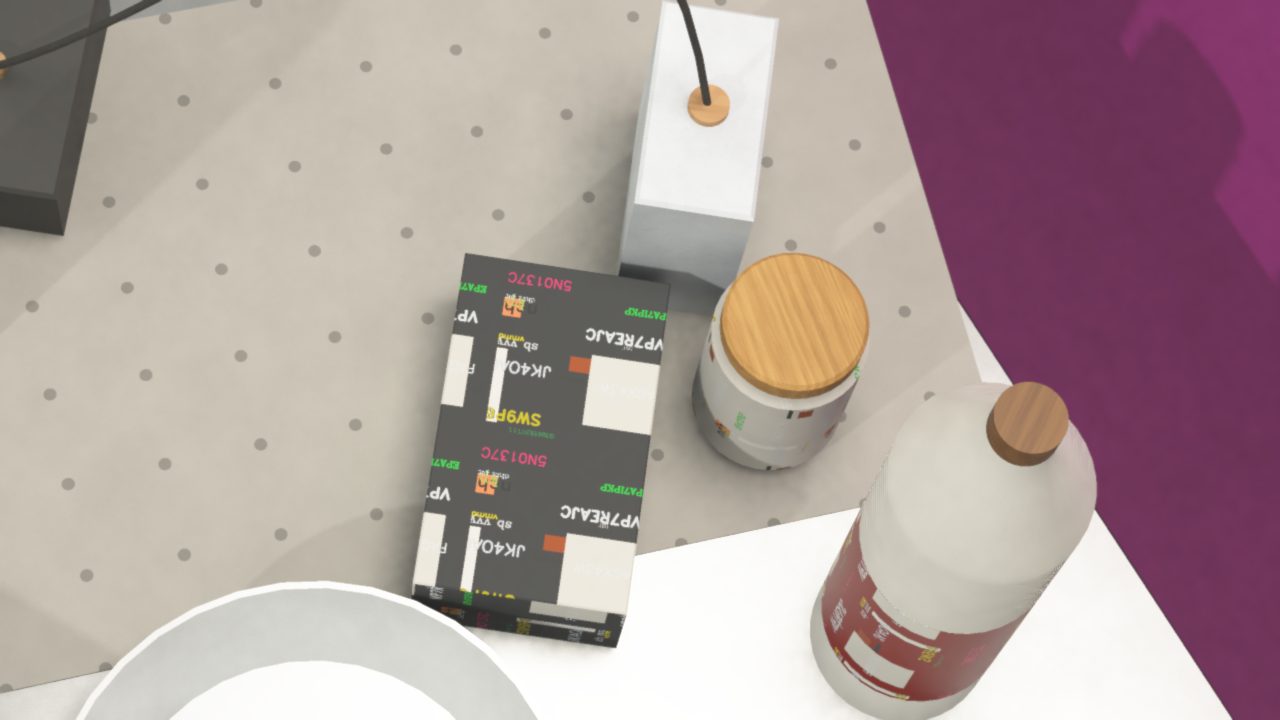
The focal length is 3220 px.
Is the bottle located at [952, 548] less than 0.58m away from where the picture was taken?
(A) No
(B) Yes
A

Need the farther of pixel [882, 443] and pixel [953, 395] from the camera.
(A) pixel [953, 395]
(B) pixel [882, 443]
B

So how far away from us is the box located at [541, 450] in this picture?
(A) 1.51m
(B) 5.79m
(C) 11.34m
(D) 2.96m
A

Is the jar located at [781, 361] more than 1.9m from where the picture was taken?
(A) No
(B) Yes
A

